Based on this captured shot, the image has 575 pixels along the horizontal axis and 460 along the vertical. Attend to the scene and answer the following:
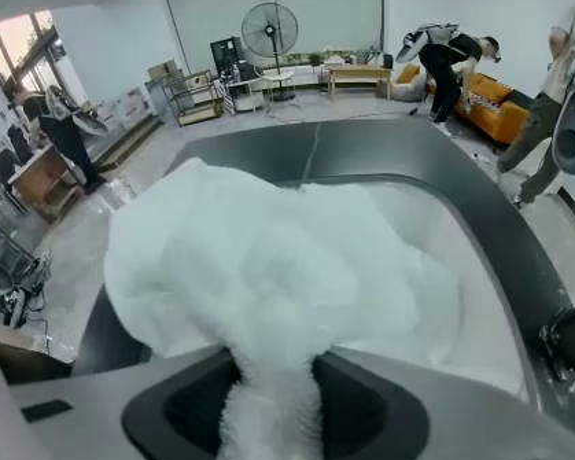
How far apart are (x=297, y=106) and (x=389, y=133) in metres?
2.92

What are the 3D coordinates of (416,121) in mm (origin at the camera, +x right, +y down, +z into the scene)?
(249, -209, 342)

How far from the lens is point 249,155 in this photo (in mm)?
304

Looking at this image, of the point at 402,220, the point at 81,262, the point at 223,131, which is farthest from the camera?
the point at 223,131

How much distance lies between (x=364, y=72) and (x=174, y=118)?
3188mm

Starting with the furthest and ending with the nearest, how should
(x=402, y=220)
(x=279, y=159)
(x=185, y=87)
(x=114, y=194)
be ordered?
1. (x=185, y=87)
2. (x=114, y=194)
3. (x=279, y=159)
4. (x=402, y=220)

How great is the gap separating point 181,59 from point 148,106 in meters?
1.17

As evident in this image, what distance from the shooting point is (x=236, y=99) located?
2.71 m

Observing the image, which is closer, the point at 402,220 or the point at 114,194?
the point at 402,220

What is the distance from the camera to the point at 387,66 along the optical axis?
237.2cm

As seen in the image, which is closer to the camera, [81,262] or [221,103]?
[81,262]

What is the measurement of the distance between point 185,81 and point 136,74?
4.341 feet

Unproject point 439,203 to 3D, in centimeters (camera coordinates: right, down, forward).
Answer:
(17.9, -3.2, 21.4)

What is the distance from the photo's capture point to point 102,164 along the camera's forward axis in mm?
2292

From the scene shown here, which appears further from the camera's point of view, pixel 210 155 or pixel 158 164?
pixel 158 164

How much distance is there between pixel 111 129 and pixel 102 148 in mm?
843

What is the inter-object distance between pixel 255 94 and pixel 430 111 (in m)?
2.49

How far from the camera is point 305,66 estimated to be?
3146 millimetres

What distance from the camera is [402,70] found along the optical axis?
8.784ft

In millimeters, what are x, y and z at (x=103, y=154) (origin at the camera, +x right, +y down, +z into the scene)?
(-2711, -1173, 2322)

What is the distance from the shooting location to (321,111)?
2486 millimetres

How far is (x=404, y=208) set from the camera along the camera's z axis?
0.23 m

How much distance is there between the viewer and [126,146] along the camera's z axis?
2.55m
